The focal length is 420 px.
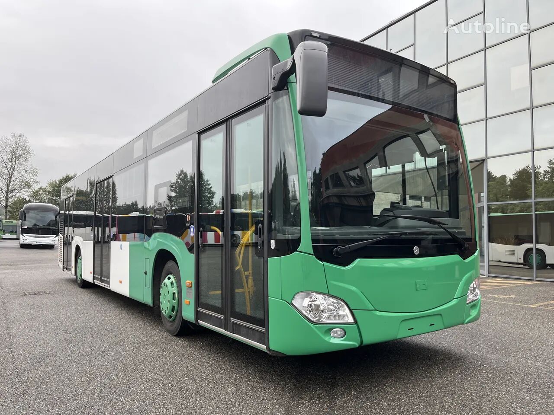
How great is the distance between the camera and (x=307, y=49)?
2.99m

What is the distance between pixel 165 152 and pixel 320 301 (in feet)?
11.4

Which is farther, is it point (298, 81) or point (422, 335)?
point (422, 335)

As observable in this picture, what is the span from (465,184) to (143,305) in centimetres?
606

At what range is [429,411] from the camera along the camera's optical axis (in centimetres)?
305

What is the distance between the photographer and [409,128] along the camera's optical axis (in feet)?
12.8

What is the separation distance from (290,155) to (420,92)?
163 cm

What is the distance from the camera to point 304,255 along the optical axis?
3109mm

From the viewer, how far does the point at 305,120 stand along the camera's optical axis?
330 centimetres

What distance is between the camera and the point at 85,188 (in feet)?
31.8

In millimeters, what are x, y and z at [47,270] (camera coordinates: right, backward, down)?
(-8223, -15047, 2275)

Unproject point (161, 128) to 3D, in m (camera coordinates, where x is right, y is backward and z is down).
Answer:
(-1.62, -5.91, -1.11)

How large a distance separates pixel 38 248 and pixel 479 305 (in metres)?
37.0

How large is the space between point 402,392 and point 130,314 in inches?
189

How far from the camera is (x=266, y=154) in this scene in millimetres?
3506

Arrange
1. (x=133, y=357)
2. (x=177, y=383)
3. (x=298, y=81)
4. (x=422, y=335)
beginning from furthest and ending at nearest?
(x=422, y=335), (x=133, y=357), (x=177, y=383), (x=298, y=81)

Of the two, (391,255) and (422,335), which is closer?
(391,255)

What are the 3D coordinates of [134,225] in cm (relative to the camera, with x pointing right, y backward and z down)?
(-219, -645, 27)

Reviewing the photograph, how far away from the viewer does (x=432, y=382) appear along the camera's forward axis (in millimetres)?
3658

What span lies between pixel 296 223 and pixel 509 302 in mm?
6945

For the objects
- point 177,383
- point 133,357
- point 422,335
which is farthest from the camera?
point 422,335

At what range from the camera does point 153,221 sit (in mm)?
5773

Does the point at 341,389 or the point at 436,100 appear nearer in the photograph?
the point at 341,389
